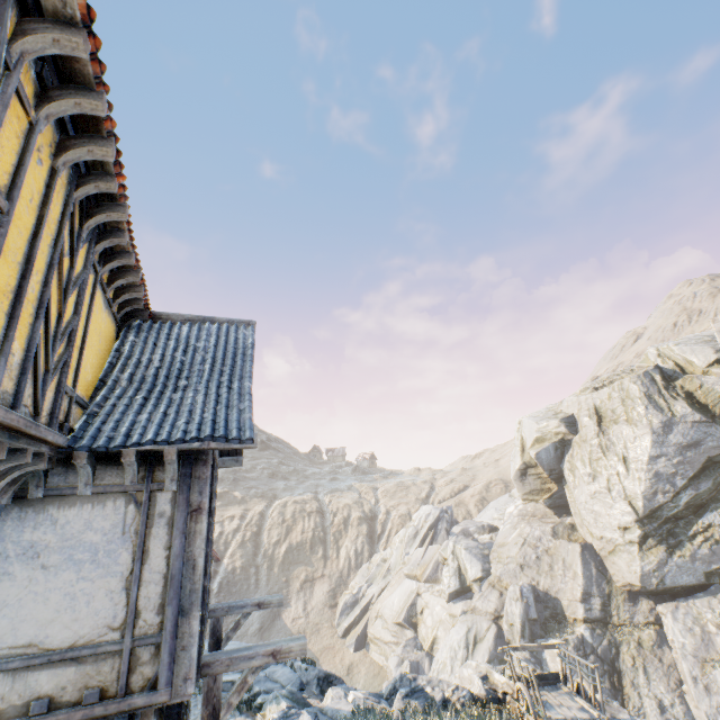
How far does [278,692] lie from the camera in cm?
1078

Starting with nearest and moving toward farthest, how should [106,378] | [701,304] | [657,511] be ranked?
[106,378] < [657,511] < [701,304]

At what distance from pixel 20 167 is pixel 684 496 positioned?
1250 inches

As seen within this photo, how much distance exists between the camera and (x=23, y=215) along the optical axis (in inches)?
118

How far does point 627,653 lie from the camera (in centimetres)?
2202

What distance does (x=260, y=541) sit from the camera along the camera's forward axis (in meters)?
50.7

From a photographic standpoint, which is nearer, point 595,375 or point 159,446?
point 159,446

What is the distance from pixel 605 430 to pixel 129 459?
1270 inches

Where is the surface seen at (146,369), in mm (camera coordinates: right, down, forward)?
(-3715, 167, 6273)

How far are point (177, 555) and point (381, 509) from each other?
58385mm

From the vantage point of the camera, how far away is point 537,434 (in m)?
33.9

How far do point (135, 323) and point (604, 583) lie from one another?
32.4 m

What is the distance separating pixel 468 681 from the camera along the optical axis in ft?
38.2

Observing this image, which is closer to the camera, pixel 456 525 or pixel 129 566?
pixel 129 566

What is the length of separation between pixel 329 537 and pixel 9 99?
5619 centimetres

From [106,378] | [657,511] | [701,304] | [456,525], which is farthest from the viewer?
[701,304]

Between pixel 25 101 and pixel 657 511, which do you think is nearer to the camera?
pixel 25 101

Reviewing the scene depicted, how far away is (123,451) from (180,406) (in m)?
1.13

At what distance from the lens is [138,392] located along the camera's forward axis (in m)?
5.83

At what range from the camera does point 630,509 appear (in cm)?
2395

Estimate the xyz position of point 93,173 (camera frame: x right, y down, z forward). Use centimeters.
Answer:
(-301, -211, 407)

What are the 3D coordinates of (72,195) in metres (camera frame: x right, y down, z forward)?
(-3.10, -1.78, 3.88)

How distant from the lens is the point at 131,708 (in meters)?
4.20
